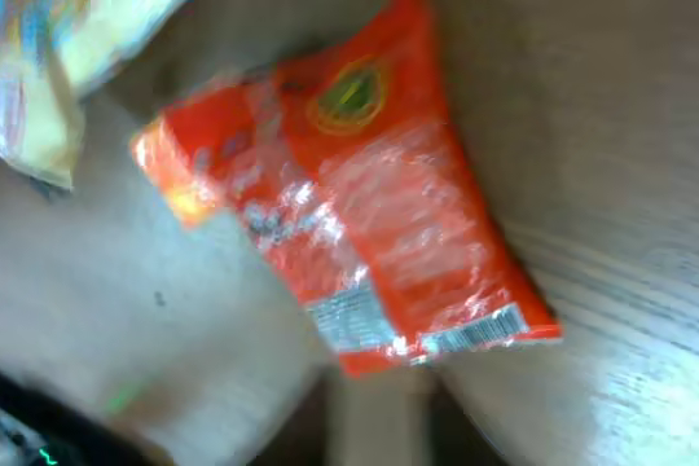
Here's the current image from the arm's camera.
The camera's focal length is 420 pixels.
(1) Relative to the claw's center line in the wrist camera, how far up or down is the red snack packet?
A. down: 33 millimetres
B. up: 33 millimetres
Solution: B
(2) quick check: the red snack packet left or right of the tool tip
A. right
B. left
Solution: B
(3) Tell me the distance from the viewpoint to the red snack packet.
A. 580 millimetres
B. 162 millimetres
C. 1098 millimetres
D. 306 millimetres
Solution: B
